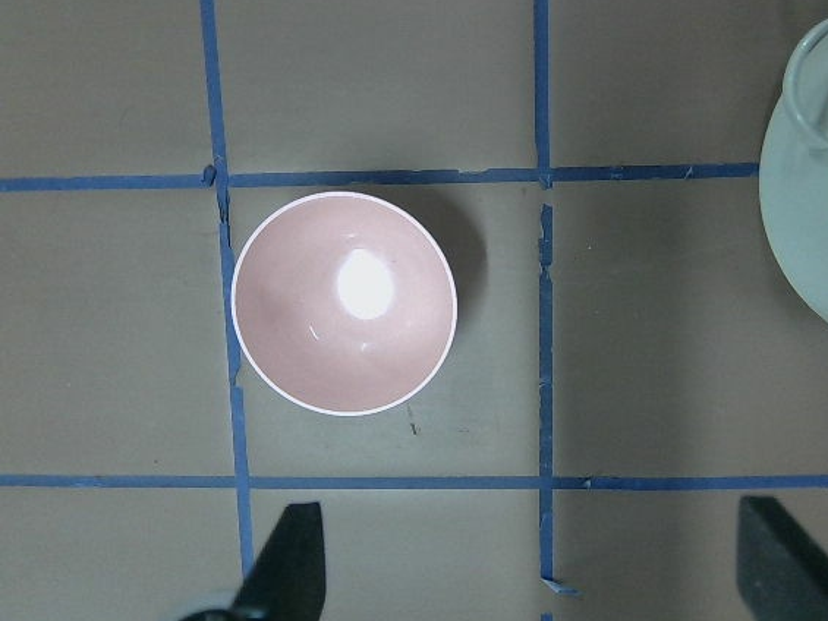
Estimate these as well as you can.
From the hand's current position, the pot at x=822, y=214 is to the right.
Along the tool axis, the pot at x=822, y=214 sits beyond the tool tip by 22.7 centimeters.
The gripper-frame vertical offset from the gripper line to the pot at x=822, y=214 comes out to 6.8 centimeters up.
